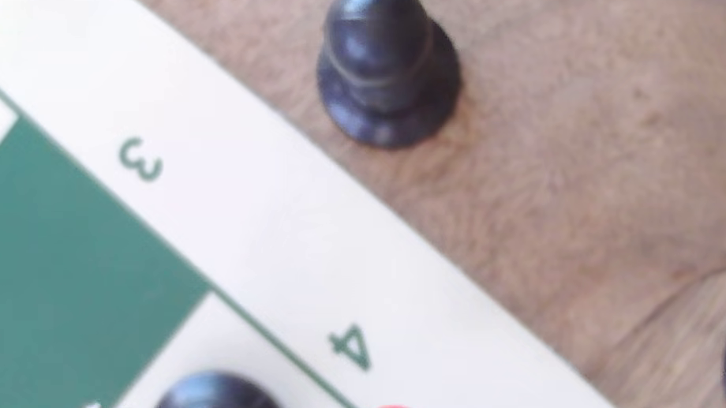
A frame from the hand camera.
1. Range to point (x=314, y=191)? Tell me briefly.
It's 12.4cm away.
2. Find out if point (x=662, y=151) is farther than 7.1cm from the camera
Write 1 for yes and 0 for no.
1
3. Camera distance of point (x=661, y=140)? Tell me briefly.
Somewhere near 12.3cm.
4. Checking: how far is point (x=428, y=129) from my camera right now? Tell me briefly.
I'd say 12.2cm.
5. Estimate the distance from the camera to point (x=6, y=294). Tell me briefly.
Around 12.7cm.
6. If I'm looking through this camera, how far away is point (x=365, y=247)? Tell me briefly.
Depth: 12.3cm.
